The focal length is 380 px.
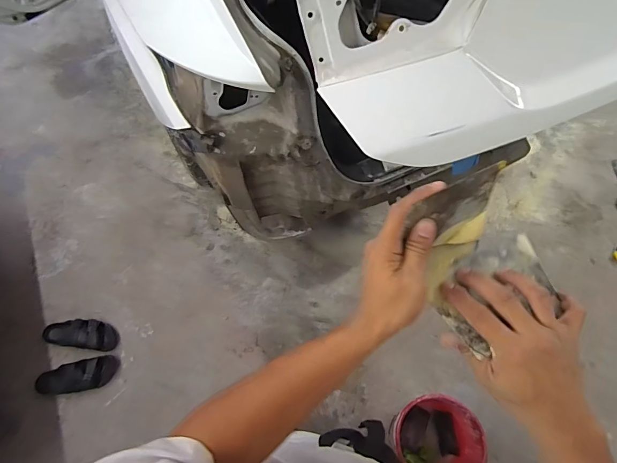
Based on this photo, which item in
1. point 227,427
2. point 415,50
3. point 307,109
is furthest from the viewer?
point 307,109

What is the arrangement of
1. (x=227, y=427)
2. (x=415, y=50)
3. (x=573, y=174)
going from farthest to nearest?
(x=573, y=174) → (x=415, y=50) → (x=227, y=427)

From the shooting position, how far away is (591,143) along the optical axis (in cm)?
186.8

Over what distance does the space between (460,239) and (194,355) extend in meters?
1.438

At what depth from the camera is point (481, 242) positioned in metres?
0.421

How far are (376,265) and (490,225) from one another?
5.191 feet

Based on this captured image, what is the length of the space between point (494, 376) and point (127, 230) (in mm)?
1771

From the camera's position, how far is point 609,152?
1.837 metres

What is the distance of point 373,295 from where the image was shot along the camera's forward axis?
358 mm

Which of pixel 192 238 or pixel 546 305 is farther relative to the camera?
pixel 192 238

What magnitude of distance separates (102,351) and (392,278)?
63.37 inches

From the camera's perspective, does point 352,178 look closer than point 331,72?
No

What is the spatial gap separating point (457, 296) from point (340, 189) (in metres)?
0.663

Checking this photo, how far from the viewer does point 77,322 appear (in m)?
1.618

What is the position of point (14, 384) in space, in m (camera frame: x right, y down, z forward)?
(-1.119, 0.582, 1.457)

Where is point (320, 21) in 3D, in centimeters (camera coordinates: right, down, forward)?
(1.6, -29.6, 54.0)

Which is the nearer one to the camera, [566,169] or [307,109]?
[307,109]

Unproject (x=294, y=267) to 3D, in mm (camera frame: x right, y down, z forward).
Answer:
(-60, 158, 1692)

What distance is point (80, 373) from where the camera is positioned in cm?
152.3

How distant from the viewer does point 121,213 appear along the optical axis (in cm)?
183.0

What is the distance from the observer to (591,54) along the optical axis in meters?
0.578

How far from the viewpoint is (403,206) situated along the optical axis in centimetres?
33.9

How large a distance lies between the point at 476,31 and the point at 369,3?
57.4 cm
